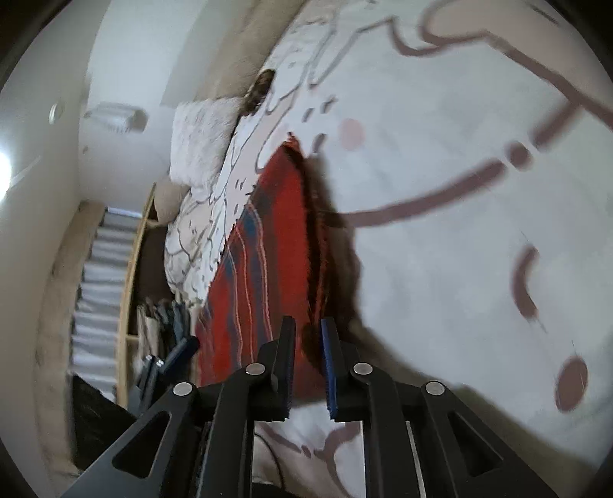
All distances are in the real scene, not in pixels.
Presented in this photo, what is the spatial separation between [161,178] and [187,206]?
555mm

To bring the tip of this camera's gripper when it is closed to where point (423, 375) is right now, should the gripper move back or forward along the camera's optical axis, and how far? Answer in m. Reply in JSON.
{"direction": "back", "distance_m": 0.022}

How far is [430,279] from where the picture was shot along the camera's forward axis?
117 millimetres

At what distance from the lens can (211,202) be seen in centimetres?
90.0

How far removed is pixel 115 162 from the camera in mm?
1072

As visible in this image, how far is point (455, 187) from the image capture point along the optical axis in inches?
4.24

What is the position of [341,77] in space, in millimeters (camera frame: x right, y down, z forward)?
(41, -227, 227)

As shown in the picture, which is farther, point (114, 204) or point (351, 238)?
point (114, 204)

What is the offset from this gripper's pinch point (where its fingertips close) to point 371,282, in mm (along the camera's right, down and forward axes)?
(42, -22, 25)

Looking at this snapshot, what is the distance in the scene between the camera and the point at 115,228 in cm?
124.6

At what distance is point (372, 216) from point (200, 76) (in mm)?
1309

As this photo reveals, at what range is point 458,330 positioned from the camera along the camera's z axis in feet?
0.317

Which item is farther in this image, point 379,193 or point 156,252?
point 156,252

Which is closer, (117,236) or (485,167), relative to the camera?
(485,167)

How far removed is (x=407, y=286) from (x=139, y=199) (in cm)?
186.7

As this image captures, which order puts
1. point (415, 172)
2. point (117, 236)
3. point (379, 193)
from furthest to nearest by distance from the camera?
point (117, 236) > point (379, 193) > point (415, 172)

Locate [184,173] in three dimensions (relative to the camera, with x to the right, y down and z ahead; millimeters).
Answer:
(-549, -389, 898)

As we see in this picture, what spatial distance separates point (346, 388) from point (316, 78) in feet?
1.271

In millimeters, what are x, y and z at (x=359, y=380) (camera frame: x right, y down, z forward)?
(18, 41, 73)

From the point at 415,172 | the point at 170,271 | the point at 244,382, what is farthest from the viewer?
the point at 170,271

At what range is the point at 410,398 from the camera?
0.221ft

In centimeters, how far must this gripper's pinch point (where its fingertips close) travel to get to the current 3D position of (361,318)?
4.5

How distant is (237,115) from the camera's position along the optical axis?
2.394 ft

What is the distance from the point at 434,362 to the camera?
104 mm

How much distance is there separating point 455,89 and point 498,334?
0.150 meters

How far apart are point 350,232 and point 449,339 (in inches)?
4.22

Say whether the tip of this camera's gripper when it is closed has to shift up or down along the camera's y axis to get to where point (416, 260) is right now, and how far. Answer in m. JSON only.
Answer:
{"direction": "up", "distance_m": 0.037}
